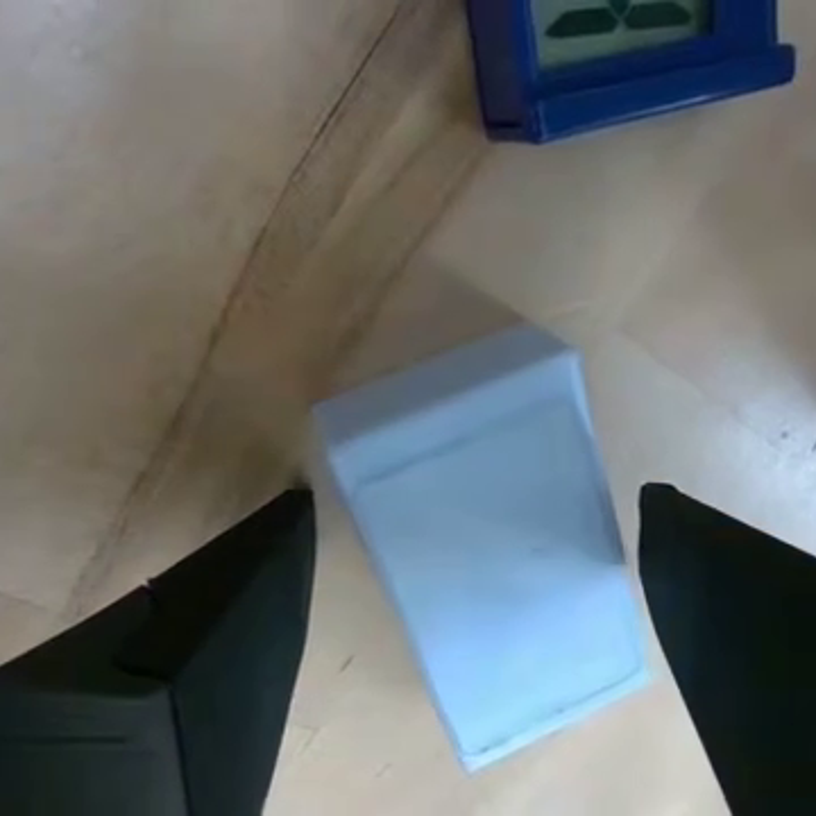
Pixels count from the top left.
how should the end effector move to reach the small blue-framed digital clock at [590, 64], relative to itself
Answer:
right: 0.008m / up: 0.062m / back: 0.005m
